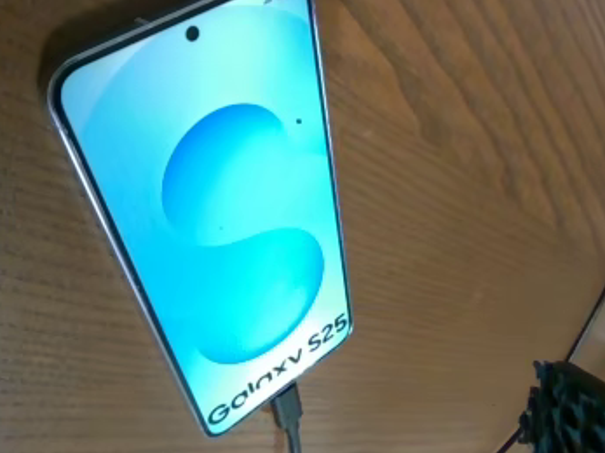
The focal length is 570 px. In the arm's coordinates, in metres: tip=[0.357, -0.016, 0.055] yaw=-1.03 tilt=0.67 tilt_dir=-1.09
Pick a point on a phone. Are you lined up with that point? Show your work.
Phone: pixel (189, 103)
Going straight down, the gripper lands at: (81, 235)
Offset right in the image ≈ 0.027 m
Offset up in the image ≈ 0.031 m
Image right, in the arm's axes = (cos(yaw), sin(yaw)) = (cos(-1.03), sin(-1.03)) = (0.515, -0.857)
Image up, in the arm's axes = (-sin(yaw), cos(yaw)) = (0.857, 0.515)
Move = offset right × image right + offset up × image up = 0.027 × (0.515, -0.857) + 0.031 × (0.857, 0.515) = (0.040, -0.007) m
Goal = tip + move = (0.357, -0.016) + (0.040, -0.007) = (0.397, -0.023) m
Length of the move = √(0.040² + (-0.007)²) = 0.041 m
Lined up (within 0.02 m)? 0.041 ≥ 0.02, so no
